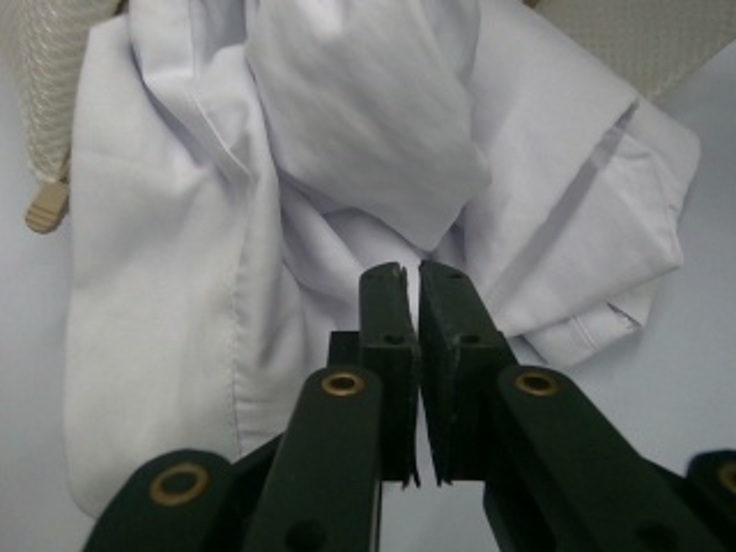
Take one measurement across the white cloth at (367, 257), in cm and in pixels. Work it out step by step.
Real size ~ 15.3 cm
Endpoints: (74, 257), (679, 257)
Size in pixels = 679 - 74 = 605 px
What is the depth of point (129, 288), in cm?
10.7
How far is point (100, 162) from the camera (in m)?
0.101
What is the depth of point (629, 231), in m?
0.141
